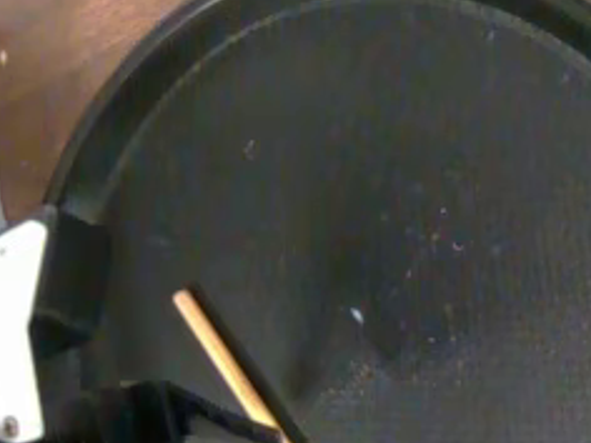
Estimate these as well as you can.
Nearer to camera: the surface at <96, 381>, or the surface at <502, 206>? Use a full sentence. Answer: Comparing the surface at <96, 381> and the surface at <502, 206>, the smaller distance from the camera belongs to the surface at <502, 206>.
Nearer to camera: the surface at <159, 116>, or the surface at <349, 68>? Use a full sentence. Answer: Comparing the surface at <159, 116> and the surface at <349, 68>, the smaller distance from the camera belongs to the surface at <349, 68>.
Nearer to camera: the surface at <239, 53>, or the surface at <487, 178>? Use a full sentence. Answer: Comparing the surface at <239, 53> and the surface at <487, 178>, the smaller distance from the camera belongs to the surface at <487, 178>.
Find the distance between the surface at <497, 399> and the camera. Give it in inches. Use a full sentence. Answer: By my estimate, the surface at <497, 399> is 12.4 in from the camera.
